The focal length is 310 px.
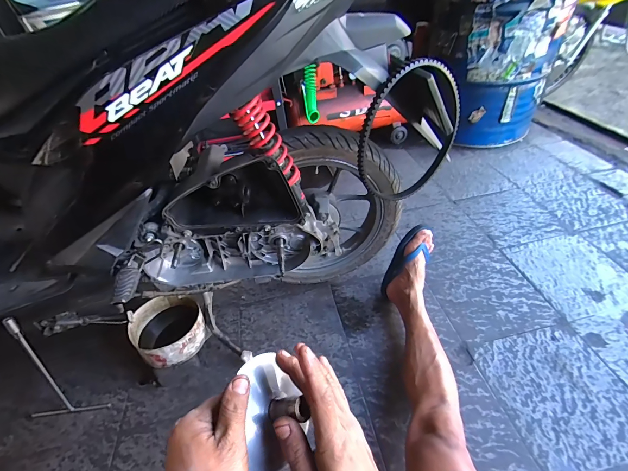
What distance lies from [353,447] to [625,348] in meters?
0.891

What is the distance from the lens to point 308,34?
0.499 meters

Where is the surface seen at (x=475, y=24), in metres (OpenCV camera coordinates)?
(0.665, -0.868, 1.285)

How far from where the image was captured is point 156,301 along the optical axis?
2.880 ft

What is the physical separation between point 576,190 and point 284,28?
1.319 meters

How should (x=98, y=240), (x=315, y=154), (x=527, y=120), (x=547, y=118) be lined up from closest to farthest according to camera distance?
(x=98, y=240) < (x=315, y=154) < (x=527, y=120) < (x=547, y=118)

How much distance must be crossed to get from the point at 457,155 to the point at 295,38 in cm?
131.8

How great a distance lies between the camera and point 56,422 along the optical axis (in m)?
0.773

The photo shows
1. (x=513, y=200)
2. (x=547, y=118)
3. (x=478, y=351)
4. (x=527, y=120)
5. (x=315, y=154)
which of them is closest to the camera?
(x=315, y=154)

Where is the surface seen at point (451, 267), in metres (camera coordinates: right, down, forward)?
(0.446, 0.103, 1.015)

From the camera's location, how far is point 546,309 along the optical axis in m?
0.870

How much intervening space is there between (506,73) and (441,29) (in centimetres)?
34.6

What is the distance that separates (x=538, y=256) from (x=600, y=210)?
14.54 inches

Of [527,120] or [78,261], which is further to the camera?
[527,120]

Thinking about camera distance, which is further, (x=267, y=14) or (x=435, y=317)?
(x=435, y=317)

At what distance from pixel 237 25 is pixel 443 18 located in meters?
1.317

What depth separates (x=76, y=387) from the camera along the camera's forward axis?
834 millimetres

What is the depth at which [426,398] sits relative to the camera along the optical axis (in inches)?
24.67

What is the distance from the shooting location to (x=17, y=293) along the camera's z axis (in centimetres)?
66.6

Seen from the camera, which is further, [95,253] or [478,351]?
[478,351]

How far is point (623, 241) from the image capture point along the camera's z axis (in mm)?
1033

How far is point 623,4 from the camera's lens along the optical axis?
1.848m

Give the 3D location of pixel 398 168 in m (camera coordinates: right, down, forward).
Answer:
(0.419, -0.333, 1.556)
